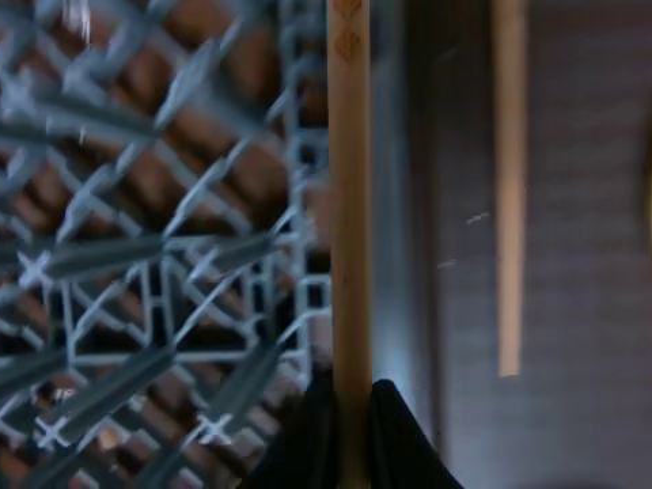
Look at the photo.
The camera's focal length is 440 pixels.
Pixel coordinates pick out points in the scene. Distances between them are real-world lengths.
> Pixel (203, 322) from pixel (173, 453), distance?
6.7 cm.
> Where along the depth axis is pixel (553, 391), counting from the camera?
21.5 cm.
> Depth to pixel (128, 203), please.
22.2 cm.
> pixel (321, 311) further than 10 cm from cam
Answer yes or no.
Yes.
> depth from camera for pixel (203, 322)
22.0 cm.
> Pixel (128, 203) to pixel (553, 391), how far?
23.2 cm.
